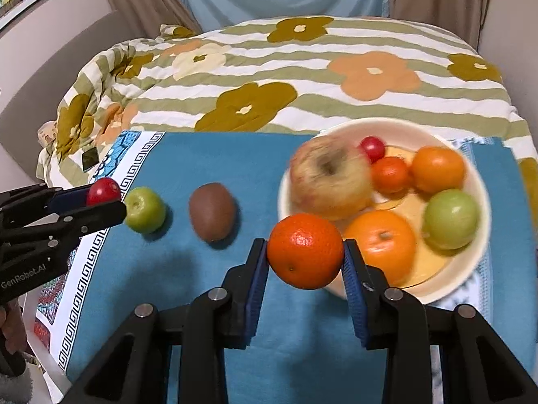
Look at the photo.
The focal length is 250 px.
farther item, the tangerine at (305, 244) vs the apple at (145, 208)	apple
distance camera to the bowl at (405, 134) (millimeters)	264
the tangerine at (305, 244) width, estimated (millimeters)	35
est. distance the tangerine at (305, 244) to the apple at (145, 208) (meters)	0.215
